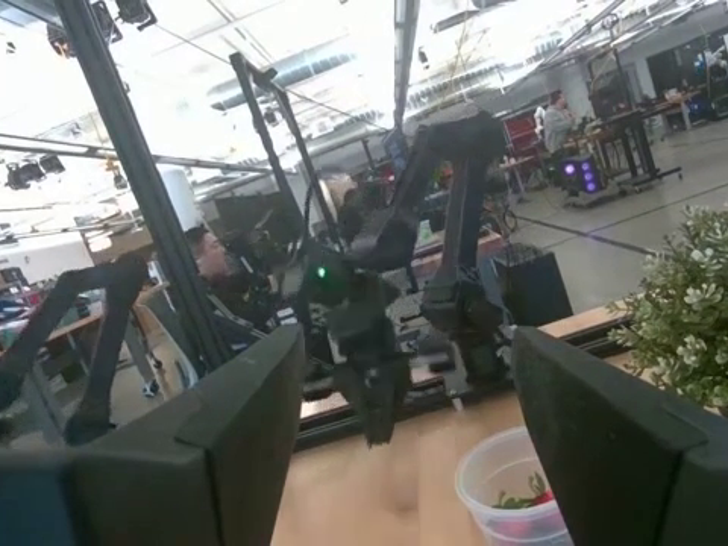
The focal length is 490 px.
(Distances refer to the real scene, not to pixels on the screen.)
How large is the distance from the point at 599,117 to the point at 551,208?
2.930 ft

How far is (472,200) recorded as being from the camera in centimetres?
68.9

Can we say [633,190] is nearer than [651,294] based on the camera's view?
No

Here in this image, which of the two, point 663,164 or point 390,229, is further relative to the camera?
point 663,164

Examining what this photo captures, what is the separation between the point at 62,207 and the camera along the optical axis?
4272mm

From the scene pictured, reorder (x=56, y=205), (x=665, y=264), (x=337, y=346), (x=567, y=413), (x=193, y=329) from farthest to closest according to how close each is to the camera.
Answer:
1. (x=56, y=205)
2. (x=193, y=329)
3. (x=337, y=346)
4. (x=665, y=264)
5. (x=567, y=413)

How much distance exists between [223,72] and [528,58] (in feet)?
8.917

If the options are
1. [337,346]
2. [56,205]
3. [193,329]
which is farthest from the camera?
[56,205]

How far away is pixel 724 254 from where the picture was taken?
0.315 metres

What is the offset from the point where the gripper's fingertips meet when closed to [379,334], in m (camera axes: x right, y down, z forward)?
(0.006, 0.049, 0.430)

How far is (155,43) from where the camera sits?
151.61 inches

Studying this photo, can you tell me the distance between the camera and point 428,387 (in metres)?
0.727

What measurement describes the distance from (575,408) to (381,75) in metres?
4.873

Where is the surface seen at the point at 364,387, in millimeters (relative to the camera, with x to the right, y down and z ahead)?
(1, 125, 539)

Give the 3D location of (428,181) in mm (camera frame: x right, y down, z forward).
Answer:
(87, -123, 658)

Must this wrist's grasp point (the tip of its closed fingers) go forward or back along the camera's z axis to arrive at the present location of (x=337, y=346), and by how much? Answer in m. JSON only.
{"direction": "forward", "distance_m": 0.437}

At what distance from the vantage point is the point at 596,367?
83 mm

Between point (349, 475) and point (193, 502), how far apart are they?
0.612 metres

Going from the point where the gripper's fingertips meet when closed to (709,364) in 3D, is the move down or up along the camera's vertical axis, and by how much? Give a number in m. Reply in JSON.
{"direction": "down", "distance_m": 0.042}

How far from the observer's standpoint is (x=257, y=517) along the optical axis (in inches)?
2.90

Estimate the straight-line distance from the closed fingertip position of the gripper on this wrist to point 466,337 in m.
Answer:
0.581

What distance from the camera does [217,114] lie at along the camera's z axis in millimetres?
4435

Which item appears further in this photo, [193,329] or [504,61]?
[504,61]

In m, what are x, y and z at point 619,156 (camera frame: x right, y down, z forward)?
(2.302, -1.044, 4.373)

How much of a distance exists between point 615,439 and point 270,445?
5.2cm

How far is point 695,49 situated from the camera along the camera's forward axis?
410.2 centimetres

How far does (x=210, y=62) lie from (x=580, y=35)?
3245 millimetres
